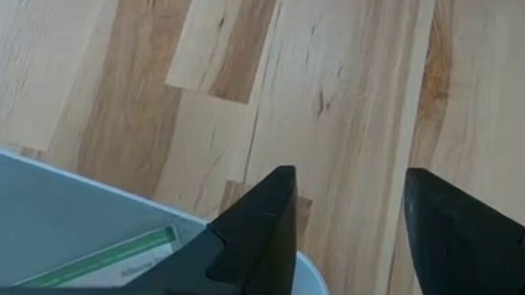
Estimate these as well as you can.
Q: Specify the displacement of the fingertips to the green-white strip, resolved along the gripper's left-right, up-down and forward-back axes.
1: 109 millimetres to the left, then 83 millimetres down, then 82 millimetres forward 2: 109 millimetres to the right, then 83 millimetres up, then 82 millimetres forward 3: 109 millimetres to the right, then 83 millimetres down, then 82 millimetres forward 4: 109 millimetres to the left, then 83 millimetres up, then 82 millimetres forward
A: 1
